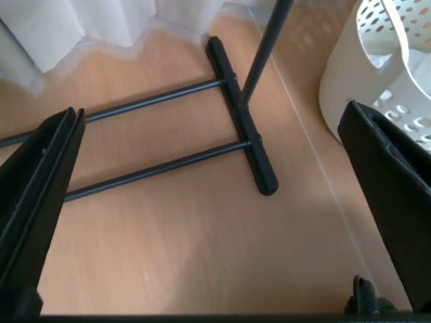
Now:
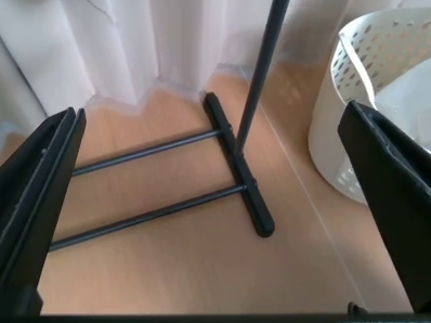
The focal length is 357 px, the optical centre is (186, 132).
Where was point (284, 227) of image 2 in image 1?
[288, 185]
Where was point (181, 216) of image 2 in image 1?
[180, 172]
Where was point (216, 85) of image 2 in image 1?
[220, 27]
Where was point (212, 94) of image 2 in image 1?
[216, 38]
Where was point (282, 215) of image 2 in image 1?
[286, 173]
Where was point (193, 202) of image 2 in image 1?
[193, 158]
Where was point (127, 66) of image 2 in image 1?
[120, 7]
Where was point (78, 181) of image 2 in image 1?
hidden
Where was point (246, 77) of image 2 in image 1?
[255, 21]
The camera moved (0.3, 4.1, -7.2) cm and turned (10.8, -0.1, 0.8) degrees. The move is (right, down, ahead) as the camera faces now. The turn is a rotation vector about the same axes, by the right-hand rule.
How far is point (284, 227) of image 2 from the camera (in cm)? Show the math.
Same point in image 1: (288, 185)
Lens distortion: small
Corrected for the turn = (288, 185) rotated by (-10.8, 0.1, -0.8) degrees = (295, 255)
Disparity in y = 255 - 227 = 28 px
Pixels from centre = 255 - 132 = 123 px
Depth = (focal length * move down - pixels from centre * move ahead) / disparity = (357 * 4.1 - 123 * (-7.2)) / 28 = (1463.7 - (-885.6)) / 28 = 2349.3 / 28 = 83.9 cm
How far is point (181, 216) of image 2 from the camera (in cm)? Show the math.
Same point in image 1: (180, 172)
Lens distortion: small
Corrected for the turn = (180, 172) rotated by (-10.8, 0.1, -0.8) degrees = (181, 243)
Disparity in y = 243 - 216 = 27 px
Pixels from centre = 243 - 132 = 111 px
Depth = (focal length * move down - pixels from centre * move ahead) / disparity = (357 * 4.1 - 111 * (-7.2)) / 27 = (1463.7 - (-799.2)) / 27 = 2262.9 / 27 = 83.8 cm
